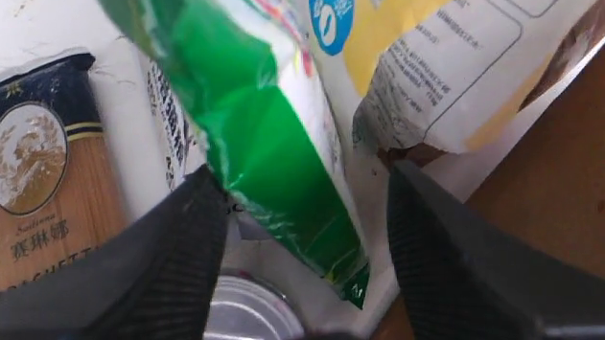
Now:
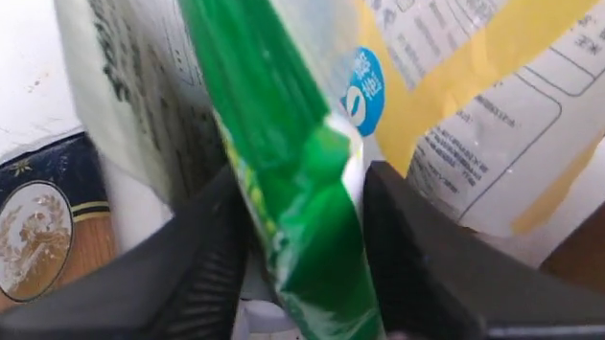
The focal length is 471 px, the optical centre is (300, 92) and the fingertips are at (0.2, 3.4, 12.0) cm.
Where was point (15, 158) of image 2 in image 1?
[6, 80]
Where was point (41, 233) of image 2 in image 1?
[36, 151]
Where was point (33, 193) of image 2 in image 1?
[25, 114]
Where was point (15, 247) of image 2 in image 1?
[11, 165]
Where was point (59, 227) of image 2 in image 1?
[54, 145]
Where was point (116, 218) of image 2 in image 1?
[112, 139]
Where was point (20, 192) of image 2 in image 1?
[12, 113]
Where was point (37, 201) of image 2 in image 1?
[30, 122]
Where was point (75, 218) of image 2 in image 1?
[69, 137]
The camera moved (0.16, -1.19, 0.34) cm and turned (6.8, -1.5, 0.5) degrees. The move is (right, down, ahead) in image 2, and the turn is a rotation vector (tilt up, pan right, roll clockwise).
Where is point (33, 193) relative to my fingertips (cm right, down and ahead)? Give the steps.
Match in image 1: (25, 114)
Lens distortion: small
Corrected for the turn = (25, 114) rotated by (-6.8, 1.5, -0.5) degrees = (38, 172)
Disparity in y = 172 − 193 = -21 px
Pixels from centre = 172 − 92 = 80 px
Depth = (focal length × move down − pixels from centre × move ahead) ÷ disparity = (471 × (-1.19) − 80 × 0.34) ÷ (-21) = (-560.49 − 27.2) ÷ (-21) = -587.69 ÷ (-21) = 28.0 cm
Right of the camera ≈ -15.7 cm
Down from the camera ≈ 6.0 cm
Offset = (right, down, depth) − fingertips = (-15.7, 6.0, 28.0) − (0.2, 3.4, 12.0) = (-15.9, 2.6, 16.0) cm
If I closed now, would that point be between the fingertips? no
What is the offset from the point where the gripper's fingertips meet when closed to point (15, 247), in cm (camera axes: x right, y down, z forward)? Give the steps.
Match in image 1: (11, 165)
Lens distortion: small
Corrected for the turn = (11, 165) rotated by (-6.8, 1.5, -0.5) degrees = (21, 224)
Disparity in y = 224 − 247 = -23 px
Pixels from centre = 224 − 92 = 132 px
Depth = (focal length × move down − pixels from centre × move ahead) ÷ disparity = (471 × (-1.19) − 132 × 0.34) ÷ (-23) = (-560.49 − 44.88) ÷ (-23) = -605.37 ÷ (-23) = 26.3 cm
Right of the camera ≈ -15.7 cm
Down from the camera ≈ 8.6 cm
Offset = (right, down, depth) − fingertips = (-15.7, 8.6, 26.3) − (0.2, 3.4, 12.0) = (-15.9, 5.2, 14.3) cm
If I closed now, would that point be between the fingertips? no
